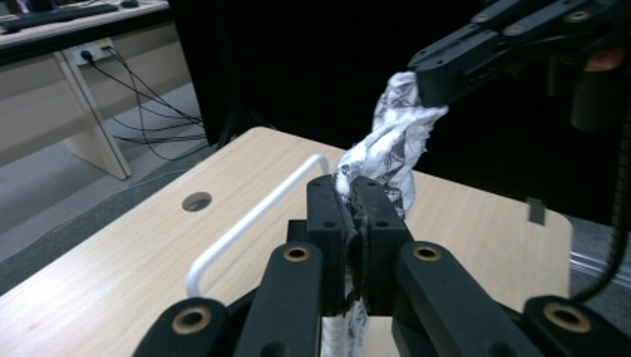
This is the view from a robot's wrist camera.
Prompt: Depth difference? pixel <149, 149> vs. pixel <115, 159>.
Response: 27 cm

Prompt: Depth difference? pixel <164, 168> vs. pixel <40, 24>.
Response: 38 cm

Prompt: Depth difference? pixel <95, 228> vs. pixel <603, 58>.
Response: 120 cm

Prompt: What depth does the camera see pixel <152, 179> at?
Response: 162 cm

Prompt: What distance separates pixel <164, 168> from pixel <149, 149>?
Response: 25 cm

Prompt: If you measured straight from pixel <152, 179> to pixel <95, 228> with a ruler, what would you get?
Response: 35 cm

